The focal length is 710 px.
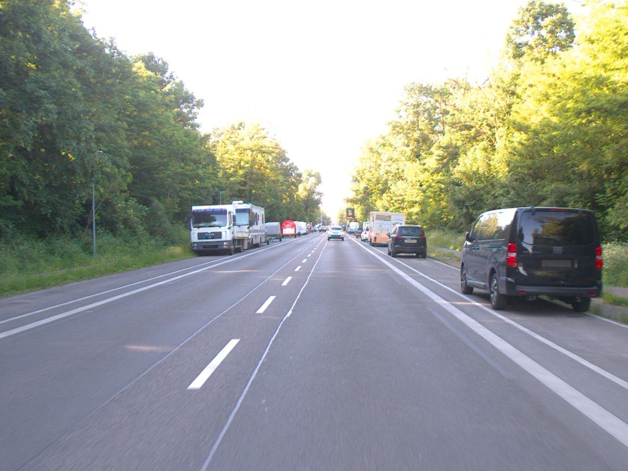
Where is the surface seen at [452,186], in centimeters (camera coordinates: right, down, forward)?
(1019, -346, 5158)

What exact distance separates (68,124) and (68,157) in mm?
1554

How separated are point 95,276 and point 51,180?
1172 centimetres

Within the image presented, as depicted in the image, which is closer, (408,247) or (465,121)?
(408,247)

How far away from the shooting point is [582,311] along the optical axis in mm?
13387

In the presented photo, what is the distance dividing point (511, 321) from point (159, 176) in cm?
4296

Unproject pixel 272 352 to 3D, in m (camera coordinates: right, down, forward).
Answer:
(-0.50, 1.36, 8.68)

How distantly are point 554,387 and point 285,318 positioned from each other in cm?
580

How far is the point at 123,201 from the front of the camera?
46721 mm

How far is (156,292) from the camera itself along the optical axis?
17259 millimetres

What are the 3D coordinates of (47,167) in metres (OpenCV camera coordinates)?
(-12.91, -3.15, 35.01)

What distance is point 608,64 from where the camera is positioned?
74.2 feet

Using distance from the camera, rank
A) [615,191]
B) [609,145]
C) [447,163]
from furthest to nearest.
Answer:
[447,163], [615,191], [609,145]

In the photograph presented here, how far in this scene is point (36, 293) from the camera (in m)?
18.4

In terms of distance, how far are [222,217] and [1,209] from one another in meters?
12.4

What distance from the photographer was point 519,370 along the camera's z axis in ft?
24.8

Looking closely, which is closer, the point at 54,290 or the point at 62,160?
the point at 54,290

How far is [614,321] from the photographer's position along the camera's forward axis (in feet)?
39.1

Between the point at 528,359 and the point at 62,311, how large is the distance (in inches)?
364

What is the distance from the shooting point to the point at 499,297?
13.4 meters

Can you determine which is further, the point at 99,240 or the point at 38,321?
the point at 99,240

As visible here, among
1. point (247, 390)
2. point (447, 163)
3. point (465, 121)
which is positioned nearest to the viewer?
point (247, 390)

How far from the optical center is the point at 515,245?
41.7 ft
